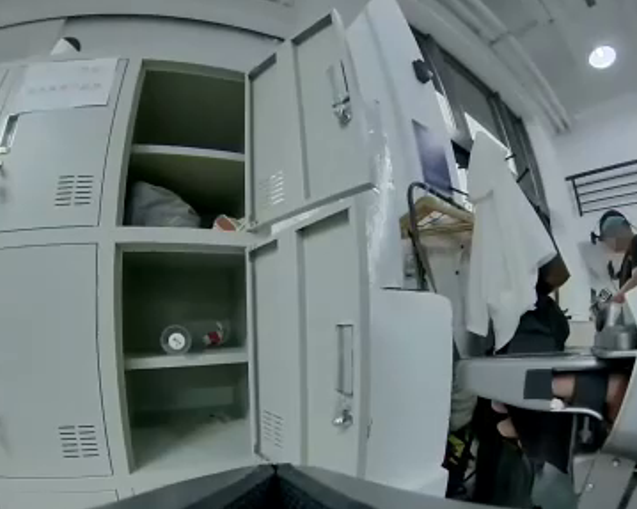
Of point <435, 123> and point <68, 210>, which one is farther from the camera?
Point <435, 123>.
Point <435, 123> from point <229, 343>, distance? Use meters.
1.996 m.
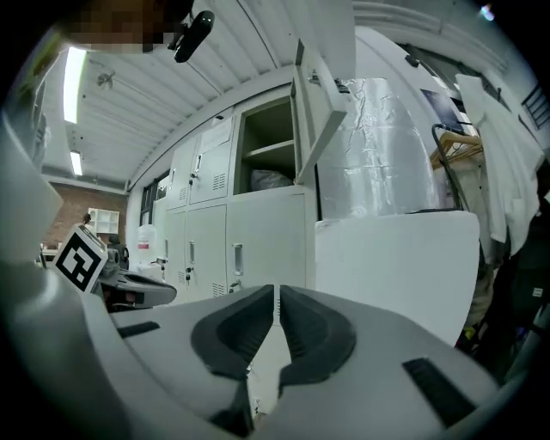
Of point <314, 284> and point <192, 226>, which one is farther from the camera?
Point <192, 226>.
Point <171, 236> from point <314, 284>, distance? Use meters.
0.778 m.
